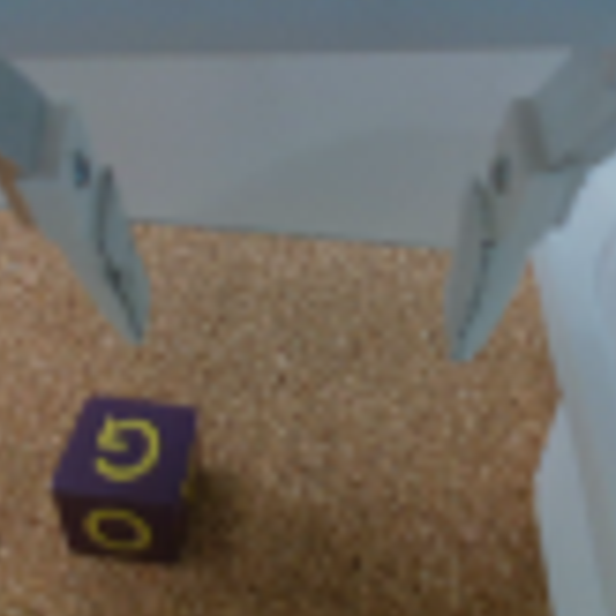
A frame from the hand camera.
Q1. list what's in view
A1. gripper fingers, purple cube, speckled brown surface, white object at right

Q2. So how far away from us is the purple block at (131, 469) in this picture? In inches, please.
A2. Around 8.9 inches

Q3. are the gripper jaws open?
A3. yes, they're open

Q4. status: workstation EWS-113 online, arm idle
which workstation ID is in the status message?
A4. The workstation ID is EWS-113.

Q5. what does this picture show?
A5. An open two-finger gripper above a speckled brown surface, with a dark purple cube with yellow markings at lower left and a white object along the right edge.

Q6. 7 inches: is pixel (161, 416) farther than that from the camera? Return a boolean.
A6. True

